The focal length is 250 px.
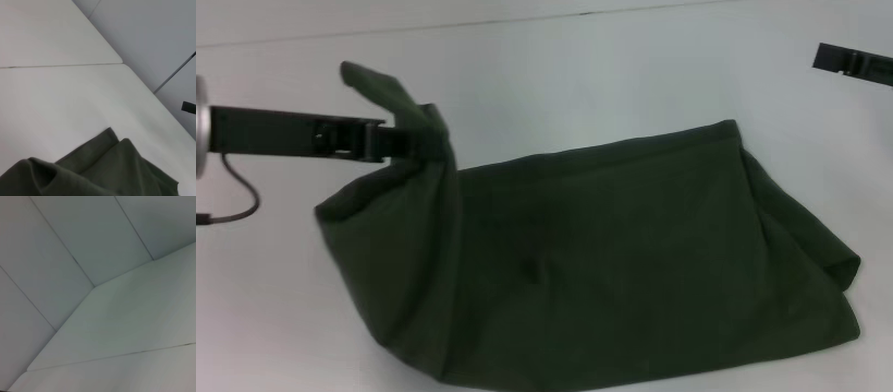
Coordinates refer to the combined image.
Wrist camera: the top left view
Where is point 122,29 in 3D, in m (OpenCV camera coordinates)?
(0.090, -0.252, 0.923)

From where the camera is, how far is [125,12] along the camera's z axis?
0.906 metres

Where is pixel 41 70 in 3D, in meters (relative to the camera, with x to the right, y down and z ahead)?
(-0.121, -0.059, 0.540)

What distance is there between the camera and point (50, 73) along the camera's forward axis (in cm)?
55.2

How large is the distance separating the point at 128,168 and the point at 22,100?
22.3cm

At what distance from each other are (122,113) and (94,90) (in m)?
0.091

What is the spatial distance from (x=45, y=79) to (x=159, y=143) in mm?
330

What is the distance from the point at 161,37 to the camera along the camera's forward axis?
2.777 ft

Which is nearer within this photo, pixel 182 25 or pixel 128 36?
pixel 182 25

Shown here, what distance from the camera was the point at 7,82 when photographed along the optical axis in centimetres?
45.2

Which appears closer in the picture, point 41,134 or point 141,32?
point 41,134

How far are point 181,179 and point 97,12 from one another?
26.84 inches

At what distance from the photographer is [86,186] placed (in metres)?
0.368

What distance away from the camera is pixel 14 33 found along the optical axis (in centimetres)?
57.9

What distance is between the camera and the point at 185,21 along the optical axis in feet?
2.610

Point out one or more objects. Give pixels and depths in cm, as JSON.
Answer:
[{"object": "grey panelled wall", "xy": [175, 36], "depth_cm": 82.0}, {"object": "shirt", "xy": [101, 172], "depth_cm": 41.3}]

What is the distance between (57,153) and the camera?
0.405 m

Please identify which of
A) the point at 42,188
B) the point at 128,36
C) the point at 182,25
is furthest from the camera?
the point at 128,36
